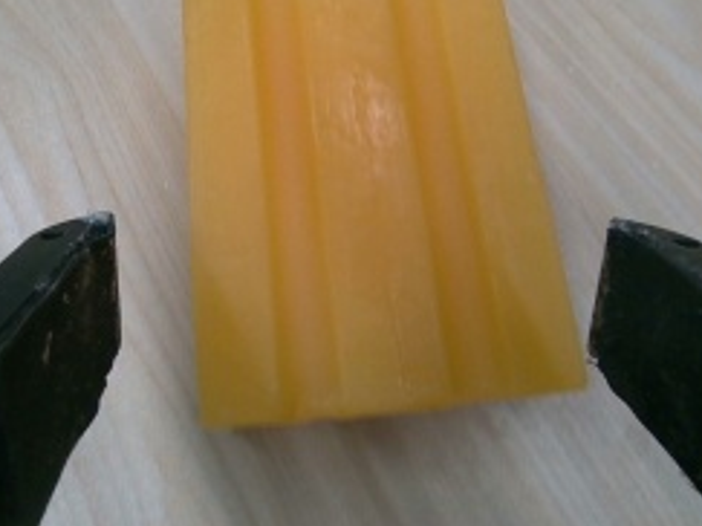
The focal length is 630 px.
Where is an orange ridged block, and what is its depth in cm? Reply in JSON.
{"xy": [374, 163], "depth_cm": 12.8}
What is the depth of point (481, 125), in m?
0.131
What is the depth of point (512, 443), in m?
0.142
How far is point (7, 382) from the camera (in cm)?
6.4
